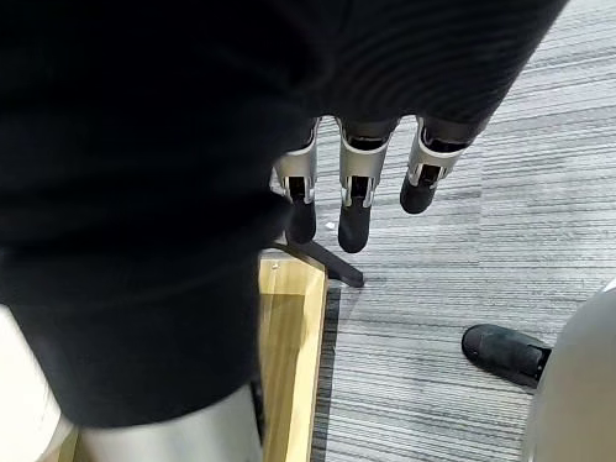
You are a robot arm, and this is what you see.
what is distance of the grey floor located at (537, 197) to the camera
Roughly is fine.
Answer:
53 cm
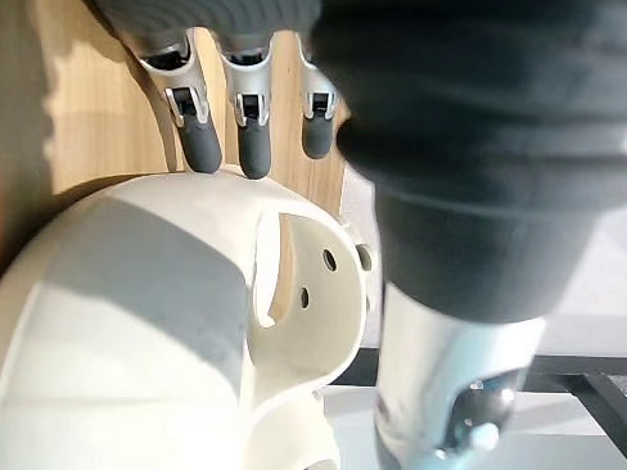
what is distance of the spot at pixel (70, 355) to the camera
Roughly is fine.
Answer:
7 cm
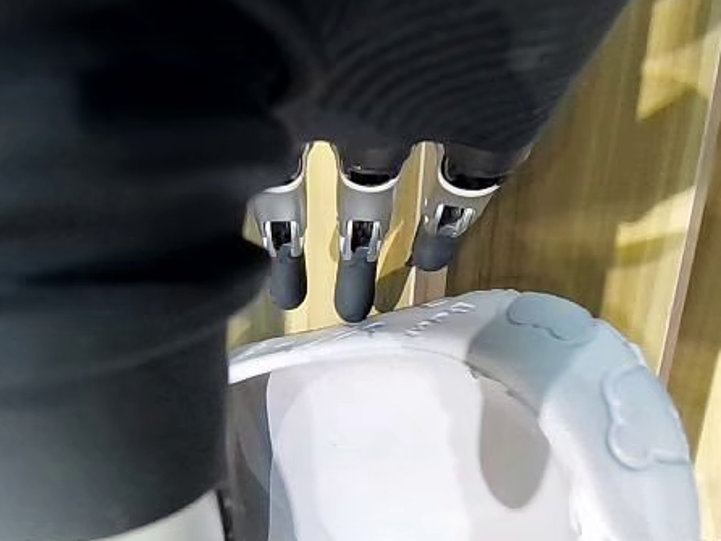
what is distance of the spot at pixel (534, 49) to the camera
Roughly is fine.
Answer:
7 cm
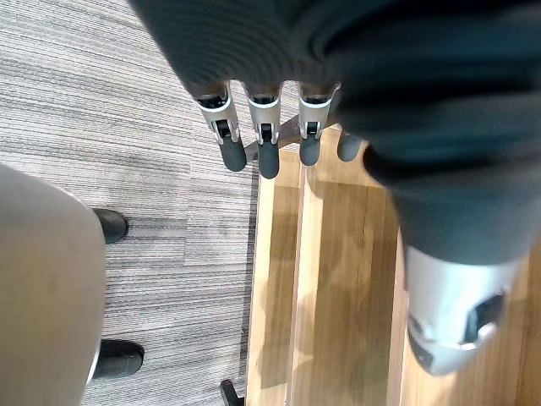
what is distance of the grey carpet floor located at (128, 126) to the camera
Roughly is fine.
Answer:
49 cm
